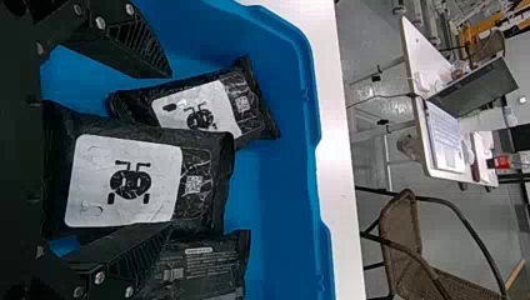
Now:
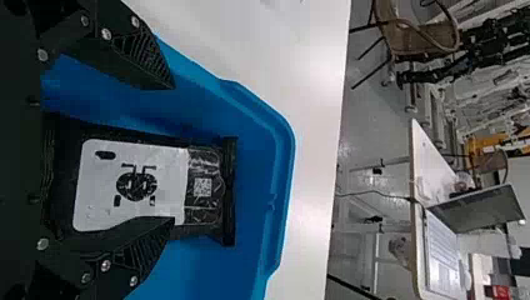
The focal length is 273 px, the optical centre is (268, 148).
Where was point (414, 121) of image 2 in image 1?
[404, 19]
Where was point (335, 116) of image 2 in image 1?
[331, 27]
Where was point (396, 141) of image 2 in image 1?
[390, 48]
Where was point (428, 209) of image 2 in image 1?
[428, 100]
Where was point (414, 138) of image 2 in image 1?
[406, 34]
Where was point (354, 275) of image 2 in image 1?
[370, 182]
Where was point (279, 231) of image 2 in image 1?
[315, 115]
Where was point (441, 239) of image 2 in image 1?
[443, 124]
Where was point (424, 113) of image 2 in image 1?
[414, 10]
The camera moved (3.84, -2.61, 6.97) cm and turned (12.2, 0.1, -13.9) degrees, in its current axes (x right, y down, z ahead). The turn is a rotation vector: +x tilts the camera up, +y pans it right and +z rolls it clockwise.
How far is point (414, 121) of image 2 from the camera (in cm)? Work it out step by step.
Match in image 1: (404, 19)
Lens distortion: small
Without the rotation = (404, 19) rotated by (-12.2, -0.1, 13.9) degrees = (414, 117)
Disparity in y = 117 − 121 = -4 px, too small to triangulate
Depth ≈ 99.1 cm
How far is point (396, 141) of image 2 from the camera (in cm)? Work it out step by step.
Match in image 1: (390, 48)
Lens distortion: small
Without the rotation = (390, 48) rotated by (-12.2, -0.1, 13.9) degrees = (397, 140)
Disparity in x = 397 − 396 = 1 px, too small to triangulate
Depth ≈ 281.8 cm
